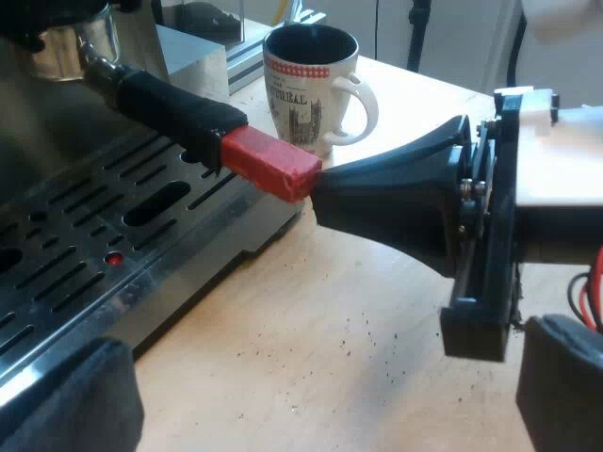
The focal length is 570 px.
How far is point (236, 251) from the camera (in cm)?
40.3
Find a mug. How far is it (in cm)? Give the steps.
Pixel: (325, 88)
Edges: (296, 25), (336, 144)
Span in the image = √((336 - 296)² + (144 - 25)²) = 126 px
True span ≈ 11.0 cm
Distance = focal length × true span / span in the image = 570 × 11.0 / 126 = 49.8 cm
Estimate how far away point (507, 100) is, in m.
0.232
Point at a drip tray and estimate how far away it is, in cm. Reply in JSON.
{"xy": [109, 245], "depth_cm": 36.5}
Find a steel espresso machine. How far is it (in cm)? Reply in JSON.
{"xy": [120, 226], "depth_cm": 37.4}
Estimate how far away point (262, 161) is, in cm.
26.6
